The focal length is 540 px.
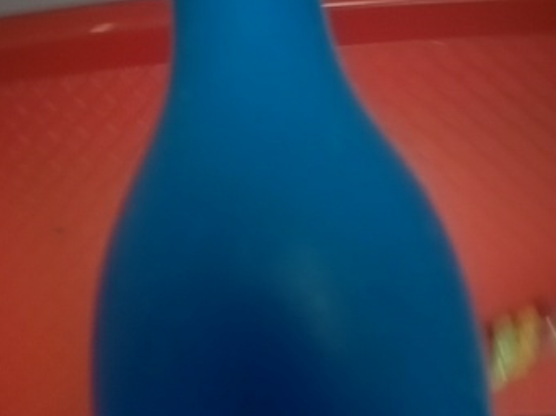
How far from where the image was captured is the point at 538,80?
23.1 centimetres

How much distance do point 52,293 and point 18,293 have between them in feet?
0.049

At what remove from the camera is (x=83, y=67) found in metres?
0.237

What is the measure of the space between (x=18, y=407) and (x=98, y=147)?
4.69 inches

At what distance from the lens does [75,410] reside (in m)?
0.227

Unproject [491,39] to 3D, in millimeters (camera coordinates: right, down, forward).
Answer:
(91, -73, 233)

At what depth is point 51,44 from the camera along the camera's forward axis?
0.752 feet

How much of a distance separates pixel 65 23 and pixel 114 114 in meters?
0.040

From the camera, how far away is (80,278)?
0.761 feet

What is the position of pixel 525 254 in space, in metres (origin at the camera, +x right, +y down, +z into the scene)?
(0.107, 0.019, 0.226)

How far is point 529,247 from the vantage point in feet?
0.742

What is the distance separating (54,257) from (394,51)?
0.558ft

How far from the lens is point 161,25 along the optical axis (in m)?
0.228

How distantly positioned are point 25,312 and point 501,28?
0.780ft

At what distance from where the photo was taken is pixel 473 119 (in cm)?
23.1

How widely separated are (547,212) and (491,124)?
45 mm

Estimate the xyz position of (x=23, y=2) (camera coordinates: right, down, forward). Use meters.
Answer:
(-0.102, -0.083, 0.226)

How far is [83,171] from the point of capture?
23.5cm
